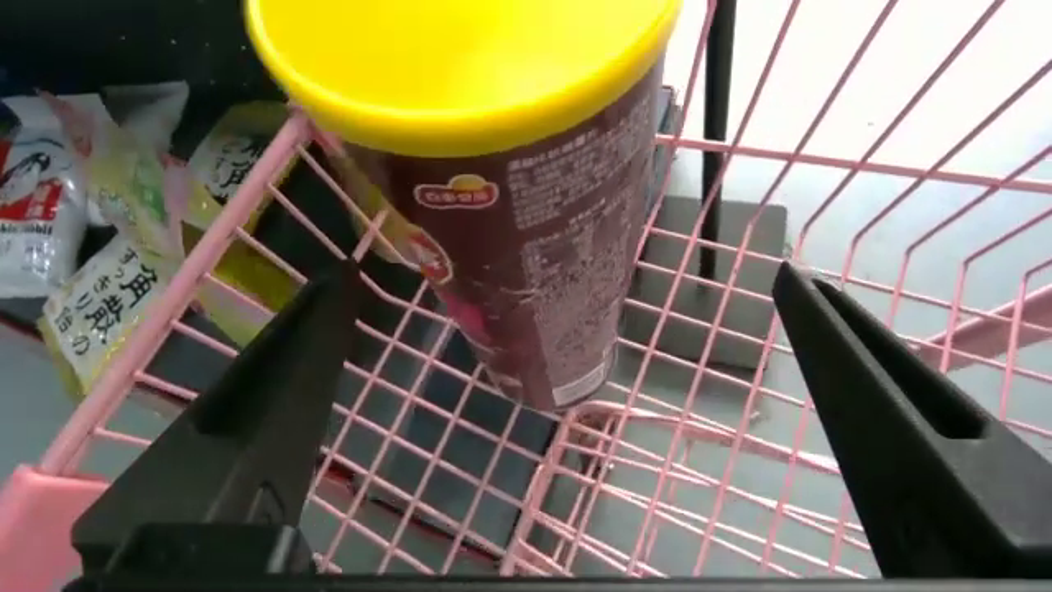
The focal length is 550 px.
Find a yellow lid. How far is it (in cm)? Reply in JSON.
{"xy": [429, 76], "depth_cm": 7.6}
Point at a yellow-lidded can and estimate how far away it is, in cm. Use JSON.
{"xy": [484, 97], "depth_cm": 7.4}
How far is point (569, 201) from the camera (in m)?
0.100
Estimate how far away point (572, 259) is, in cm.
12.2
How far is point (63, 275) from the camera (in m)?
0.521
